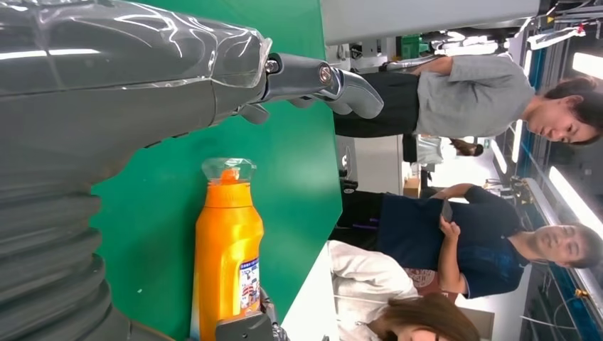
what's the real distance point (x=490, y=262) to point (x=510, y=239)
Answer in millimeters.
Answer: 132 millimeters.
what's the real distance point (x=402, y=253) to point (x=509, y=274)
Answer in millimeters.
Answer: 409 millimeters.
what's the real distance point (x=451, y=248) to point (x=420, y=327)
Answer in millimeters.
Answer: 509 millimeters.
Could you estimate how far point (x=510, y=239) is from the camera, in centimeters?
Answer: 124.1 centimeters.
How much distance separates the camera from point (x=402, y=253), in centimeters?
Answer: 137.0 centimeters.
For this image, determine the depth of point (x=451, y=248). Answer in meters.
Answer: 1.261 meters.
